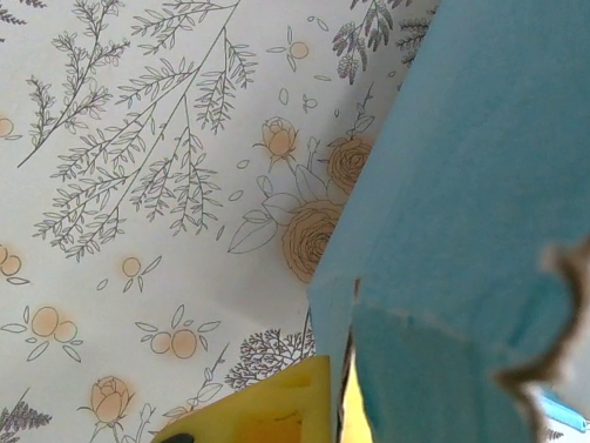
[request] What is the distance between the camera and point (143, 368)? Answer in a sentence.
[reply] The distance between the lens and point (143, 368) is 21.0 cm.
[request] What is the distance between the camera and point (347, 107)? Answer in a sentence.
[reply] The distance between the lens and point (347, 107) is 22.8 cm.
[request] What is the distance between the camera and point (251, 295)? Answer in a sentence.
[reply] The distance between the lens and point (251, 295) is 21.5 cm.
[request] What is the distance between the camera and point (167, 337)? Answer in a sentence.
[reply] The distance between the lens and point (167, 337) is 21.2 cm.
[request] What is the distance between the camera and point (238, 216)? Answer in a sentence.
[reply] The distance between the lens and point (238, 216) is 21.9 cm.
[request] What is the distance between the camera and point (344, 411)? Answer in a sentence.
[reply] The distance between the lens and point (344, 411) is 6.9 cm.
